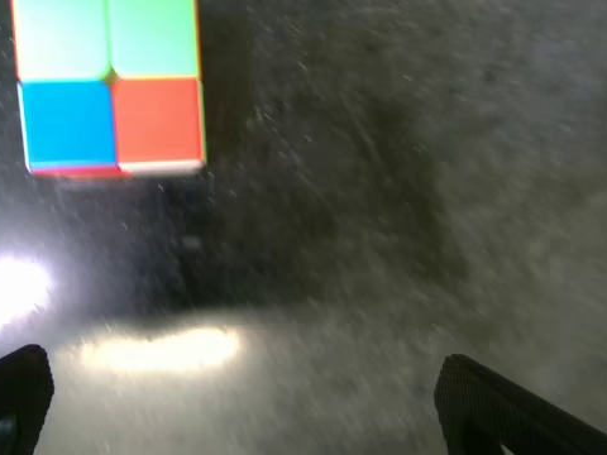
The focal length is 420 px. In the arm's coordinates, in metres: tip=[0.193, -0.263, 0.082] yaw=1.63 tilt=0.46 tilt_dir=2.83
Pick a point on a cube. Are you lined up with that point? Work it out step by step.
Cube: at (111, 87)
Where the gripper would land: (214, 290)
Gap right in the image: about -0.035 m
Gap up in the image: about 0.068 m
Image right, in the arm's axes = (cos(yaw), sin(yaw)) = (cos(1.63), sin(1.63)) = (-0.059, 0.998)
Image up, in the arm's axes = (-sin(yaw), cos(yaw)) = (-0.998, -0.059)
Move = gap right * image right + gap up * image up = -0.035 * (-0.059, 0.998) + 0.068 * (-0.998, -0.059) = (-0.066, -0.039) m
Goal = tip + move = (0.193, -0.263) + (-0.066, -0.039) = (0.127, -0.302) m
Distance to move = sqrt((-0.066)^2 + (-0.039)^2) = 0.077 m
Lined up (within 0.02 m)? 0.077 >= 0.02, so no
